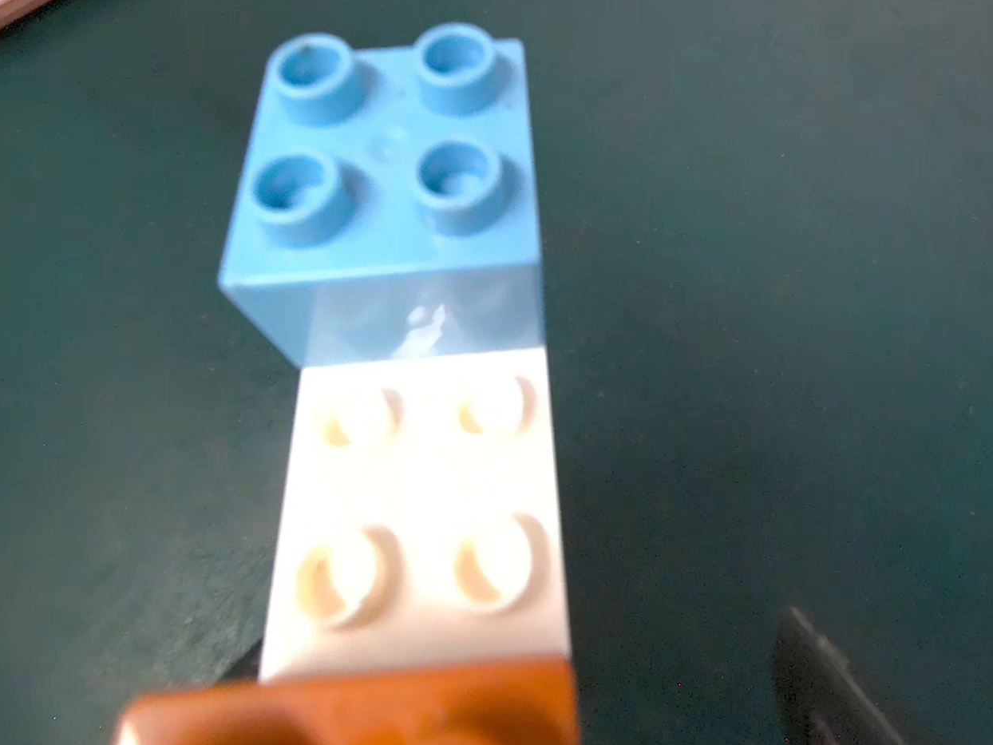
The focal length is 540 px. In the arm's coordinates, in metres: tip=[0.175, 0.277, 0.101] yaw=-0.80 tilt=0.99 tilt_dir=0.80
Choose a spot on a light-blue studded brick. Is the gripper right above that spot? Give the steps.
Light-blue studded brick: pixel (380, 251)
Where the gripper would land: (531, 649)
Offset right in the picture ≈ -0.013 m
Offset up in the picture ≈ 0.032 m
Picture right, in the arm's axes = (cos(yaw), sin(yaw)) = (cos(-0.80), sin(-0.80)) = (0.697, -0.717)
Picture up, in the arm's axes = (-sin(yaw), cos(yaw)) = (0.717, 0.697)
Move = offset right · picture right + offset up · picture up = -0.013 · (0.697, -0.717) + 0.032 · (0.717, 0.697) = (0.014, 0.032) m
New position = tip + move = (0.175, 0.277) + (0.014, 0.032) = (0.189, 0.309) m
Length of the move = √(0.014² + 0.032²) = 0.035 m
Lined up (within 0.02 m)? 0.035 ≥ 0.02, so no
